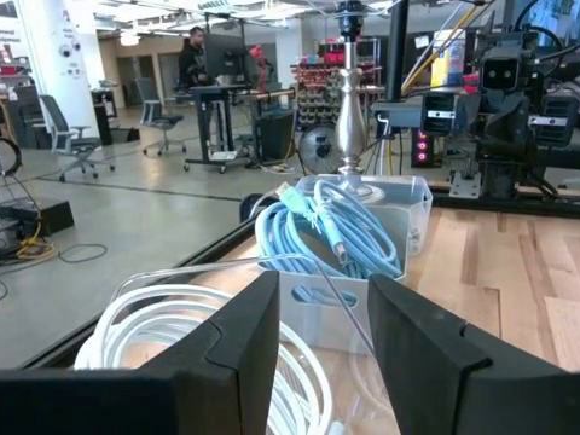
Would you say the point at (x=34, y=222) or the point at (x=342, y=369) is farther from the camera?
The point at (x=34, y=222) is more distant.
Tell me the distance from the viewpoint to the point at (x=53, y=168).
The point at (x=53, y=168) sits about 4779 millimeters away.
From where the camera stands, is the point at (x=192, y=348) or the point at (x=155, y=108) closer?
The point at (x=192, y=348).
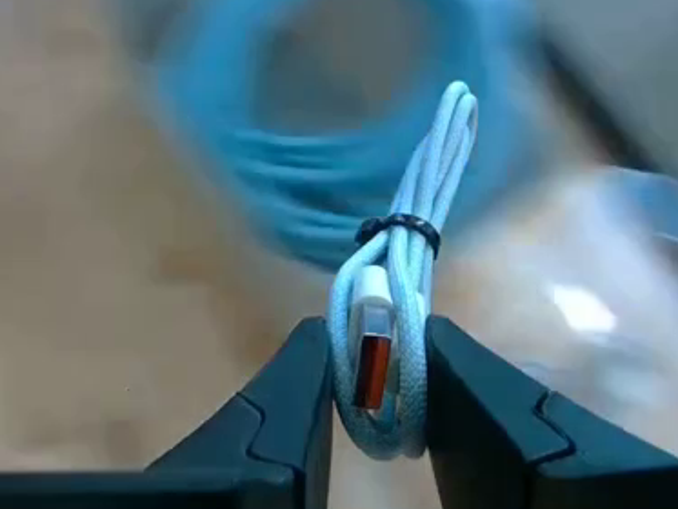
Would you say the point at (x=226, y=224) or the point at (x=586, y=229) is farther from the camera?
The point at (x=586, y=229) is more distant.
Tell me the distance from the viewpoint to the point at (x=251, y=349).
The point at (x=251, y=349) sits about 259 millimeters away.
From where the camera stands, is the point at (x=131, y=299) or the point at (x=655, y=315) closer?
The point at (x=131, y=299).
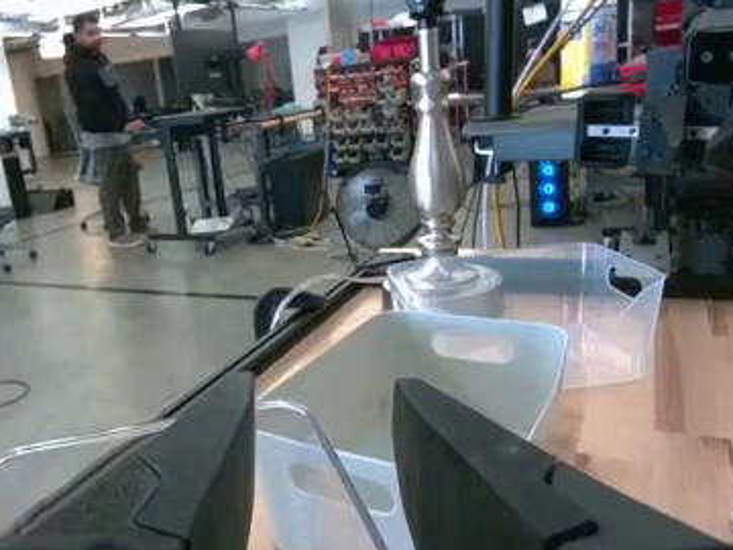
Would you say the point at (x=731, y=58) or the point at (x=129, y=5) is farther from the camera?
The point at (x=129, y=5) is more distant.
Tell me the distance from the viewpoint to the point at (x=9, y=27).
The point at (x=9, y=27) sits about 5076 millimeters away.
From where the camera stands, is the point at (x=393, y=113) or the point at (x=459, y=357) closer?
The point at (x=459, y=357).
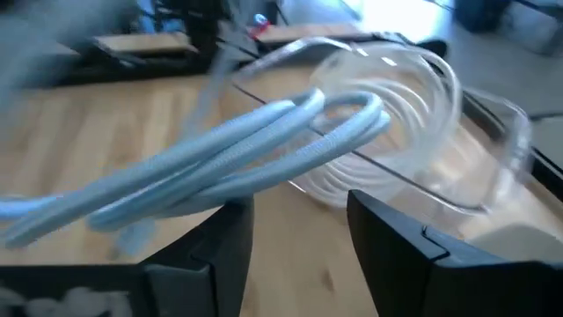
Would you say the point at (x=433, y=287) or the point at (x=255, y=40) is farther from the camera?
The point at (x=255, y=40) is more distant.
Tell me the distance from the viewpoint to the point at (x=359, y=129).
The point at (x=359, y=129) sits about 95 millimeters away.
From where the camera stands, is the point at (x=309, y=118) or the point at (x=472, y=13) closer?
The point at (x=309, y=118).
